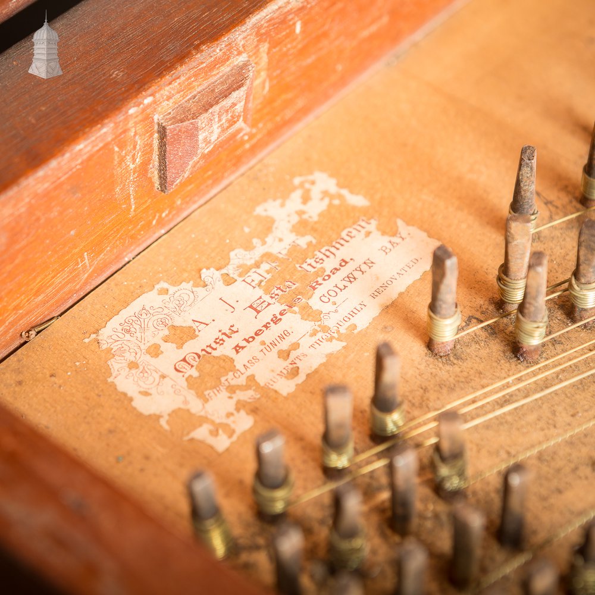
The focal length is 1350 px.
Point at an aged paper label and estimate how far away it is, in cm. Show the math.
Pixel: (262, 312)
Edges: (126, 393), (412, 226)
Size in the image = √((412 - 126)² + (393 - 226)²) = 331 px
Real size ≈ 7.6 cm
Depth = focal length × real size / size in the image = 1350 × 7.6 / 331 = 31.0 cm
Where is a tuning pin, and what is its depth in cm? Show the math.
Pixel: (443, 302)
Edges: (441, 354), (445, 246)
Size in the image = √((445 - 441)² + (354 - 246)²) = 108 px
Real size ≈ 2.3 cm
Depth = focal length × real size / size in the image = 1350 × 2.3 / 108 = 28.7 cm
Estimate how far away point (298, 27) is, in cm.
33.2
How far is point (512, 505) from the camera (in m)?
0.26
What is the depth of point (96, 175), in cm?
29.8
